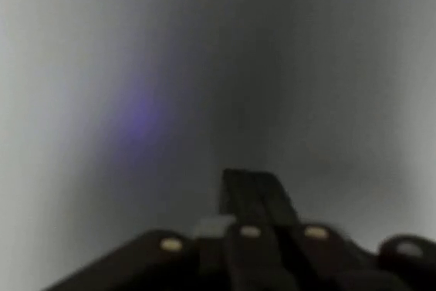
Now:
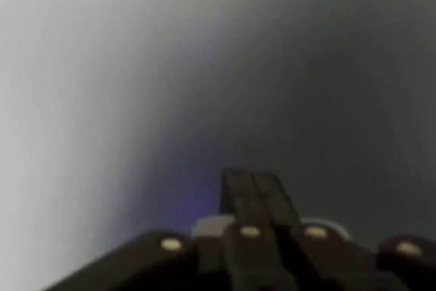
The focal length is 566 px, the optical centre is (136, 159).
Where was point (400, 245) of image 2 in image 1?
on the gripper
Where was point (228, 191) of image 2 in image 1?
on the gripper
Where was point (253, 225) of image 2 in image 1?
on the gripper
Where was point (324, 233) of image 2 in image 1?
on the gripper
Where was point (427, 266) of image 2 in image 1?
on the gripper
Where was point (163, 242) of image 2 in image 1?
on the gripper
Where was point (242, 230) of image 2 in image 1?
on the gripper
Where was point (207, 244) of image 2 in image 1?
on the gripper
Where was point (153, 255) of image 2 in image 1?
on the gripper
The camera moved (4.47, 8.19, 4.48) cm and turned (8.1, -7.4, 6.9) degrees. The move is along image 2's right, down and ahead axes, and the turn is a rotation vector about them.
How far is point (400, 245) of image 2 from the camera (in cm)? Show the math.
In image 1: it moves with the camera, so can't triangulate
Depth ≈ 12.2 cm
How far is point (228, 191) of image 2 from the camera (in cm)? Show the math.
In image 1: it moves with the camera, so can't triangulate
Depth ≈ 15.7 cm
